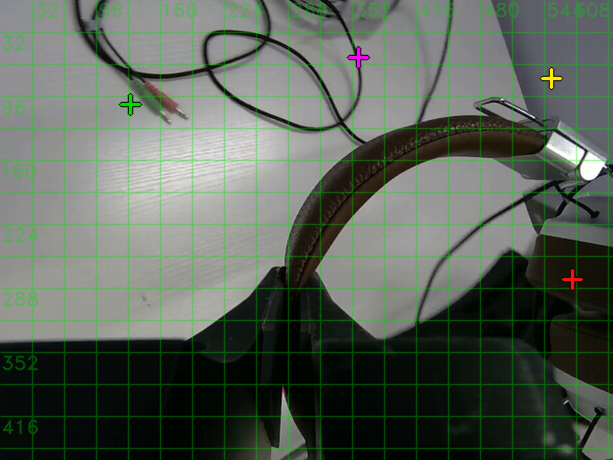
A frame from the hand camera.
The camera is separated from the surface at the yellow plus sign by 61.6 cm.
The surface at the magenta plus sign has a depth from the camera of 48.1 cm.
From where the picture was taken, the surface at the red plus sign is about 15.7 cm away.
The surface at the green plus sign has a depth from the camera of 34.5 cm.
